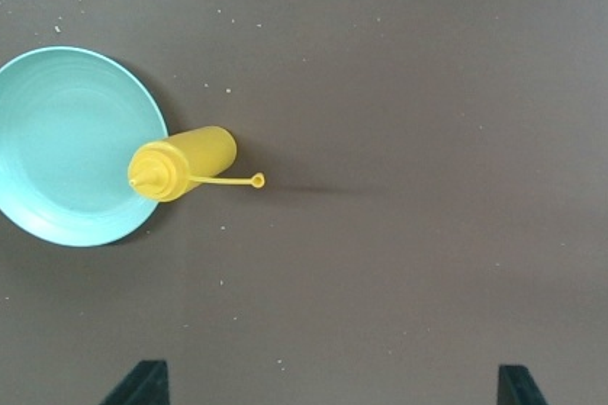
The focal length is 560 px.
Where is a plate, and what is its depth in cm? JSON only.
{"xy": [63, 118], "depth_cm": 56.4}
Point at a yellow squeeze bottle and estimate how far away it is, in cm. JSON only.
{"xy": [170, 166], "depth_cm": 42.4}
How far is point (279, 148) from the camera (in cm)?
56.9
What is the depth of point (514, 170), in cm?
56.9
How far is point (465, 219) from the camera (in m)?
0.579
